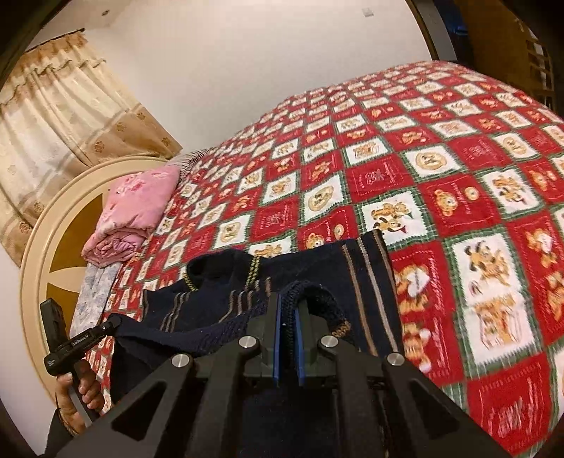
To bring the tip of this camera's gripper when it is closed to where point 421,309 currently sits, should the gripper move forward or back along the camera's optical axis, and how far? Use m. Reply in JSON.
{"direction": "forward", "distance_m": 0.037}

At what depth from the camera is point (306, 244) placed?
30.4 cm

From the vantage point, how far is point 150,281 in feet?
1.66

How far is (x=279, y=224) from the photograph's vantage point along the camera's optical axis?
1.205 ft

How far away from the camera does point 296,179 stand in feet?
1.42

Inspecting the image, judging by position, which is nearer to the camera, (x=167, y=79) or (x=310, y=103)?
(x=310, y=103)

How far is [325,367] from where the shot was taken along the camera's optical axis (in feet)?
0.22

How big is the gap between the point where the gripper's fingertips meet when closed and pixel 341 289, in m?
0.10

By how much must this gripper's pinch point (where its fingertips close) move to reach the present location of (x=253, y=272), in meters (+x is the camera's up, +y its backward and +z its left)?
(-0.005, -0.160, 0.043)

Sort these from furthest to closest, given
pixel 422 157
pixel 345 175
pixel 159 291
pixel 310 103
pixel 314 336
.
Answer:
1. pixel 310 103
2. pixel 159 291
3. pixel 345 175
4. pixel 422 157
5. pixel 314 336

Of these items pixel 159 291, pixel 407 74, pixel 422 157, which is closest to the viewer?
pixel 422 157

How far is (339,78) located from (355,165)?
5.495 feet

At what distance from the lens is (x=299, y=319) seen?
94 mm

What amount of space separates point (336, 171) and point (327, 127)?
0.826ft

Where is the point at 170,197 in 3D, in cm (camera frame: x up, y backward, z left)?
(21.9, -94.0, 55.8)

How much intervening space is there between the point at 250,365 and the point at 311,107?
0.93 metres

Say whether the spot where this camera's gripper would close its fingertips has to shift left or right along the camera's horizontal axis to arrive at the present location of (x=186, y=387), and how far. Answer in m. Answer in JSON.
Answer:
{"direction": "left", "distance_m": 0.032}

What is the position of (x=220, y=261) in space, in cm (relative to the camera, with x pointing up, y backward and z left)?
(-3.3, -33.9, 10.3)

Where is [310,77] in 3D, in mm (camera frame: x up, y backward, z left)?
(1363, -1406, -214)

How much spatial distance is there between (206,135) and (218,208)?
1.50 metres

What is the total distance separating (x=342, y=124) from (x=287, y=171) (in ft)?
0.68

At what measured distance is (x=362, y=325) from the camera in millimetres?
172

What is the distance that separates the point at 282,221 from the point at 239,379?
31.9cm

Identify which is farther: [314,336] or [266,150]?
[266,150]

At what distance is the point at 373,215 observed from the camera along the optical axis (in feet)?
0.86

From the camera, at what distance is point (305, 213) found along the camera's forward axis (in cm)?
34.9

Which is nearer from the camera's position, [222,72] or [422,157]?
[422,157]
